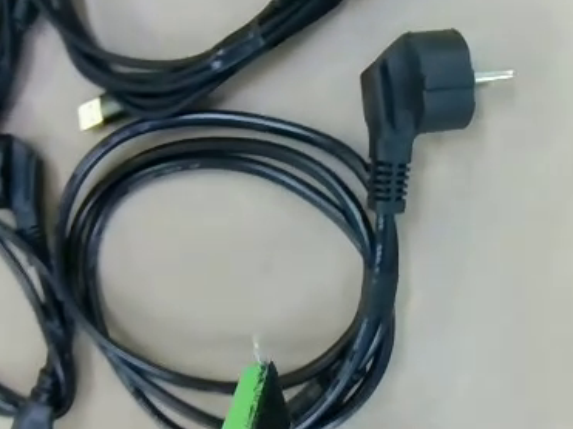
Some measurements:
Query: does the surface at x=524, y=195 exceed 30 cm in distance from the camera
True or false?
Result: False.
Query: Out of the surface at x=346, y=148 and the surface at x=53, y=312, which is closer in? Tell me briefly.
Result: the surface at x=346, y=148
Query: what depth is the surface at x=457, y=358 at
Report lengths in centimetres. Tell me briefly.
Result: 23 cm from the camera.
